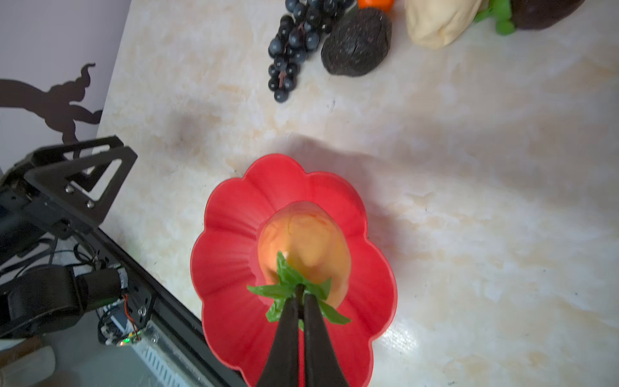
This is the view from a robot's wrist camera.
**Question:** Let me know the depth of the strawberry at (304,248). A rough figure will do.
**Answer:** 5 inches

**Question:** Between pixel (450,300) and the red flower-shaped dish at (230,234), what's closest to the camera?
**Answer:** pixel (450,300)

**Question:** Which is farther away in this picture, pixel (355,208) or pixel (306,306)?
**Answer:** pixel (355,208)

